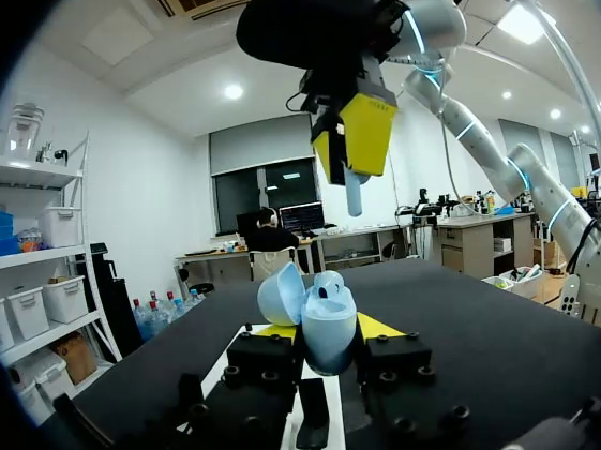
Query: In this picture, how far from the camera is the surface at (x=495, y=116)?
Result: About 244cm.
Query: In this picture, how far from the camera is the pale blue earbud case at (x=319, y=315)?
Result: About 9cm.
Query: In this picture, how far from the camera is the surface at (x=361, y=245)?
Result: About 277cm.
